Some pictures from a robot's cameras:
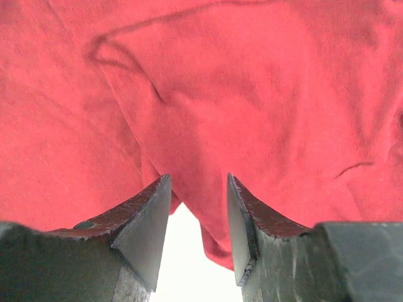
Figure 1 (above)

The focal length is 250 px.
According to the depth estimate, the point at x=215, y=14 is 0.151 meters from the camera.
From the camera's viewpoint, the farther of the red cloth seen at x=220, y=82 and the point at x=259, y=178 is the point at x=259, y=178.
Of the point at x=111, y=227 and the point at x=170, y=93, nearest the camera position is the point at x=111, y=227.
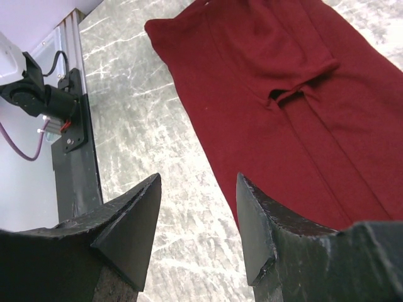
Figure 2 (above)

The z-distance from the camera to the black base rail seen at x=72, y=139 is 0.516 meters.
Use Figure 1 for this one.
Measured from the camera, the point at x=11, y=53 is 0.147 meters away.
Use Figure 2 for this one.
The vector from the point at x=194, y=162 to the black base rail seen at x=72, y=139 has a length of 0.302 meters.
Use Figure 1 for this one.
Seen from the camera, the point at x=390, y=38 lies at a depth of 0.169 meters.
